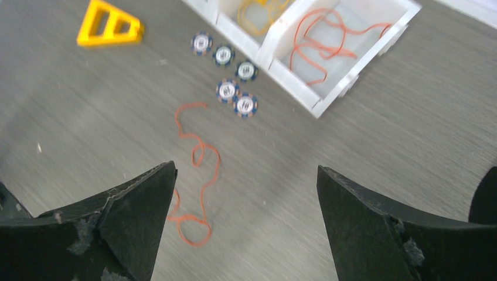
Which way, and how far, should the hand shift sideways to be centered on the white three-compartment bin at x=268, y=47? I need it in inches.

1.1 inches right

Guess how far the white three-compartment bin is from the lens. I need it in inches.

14.4 inches

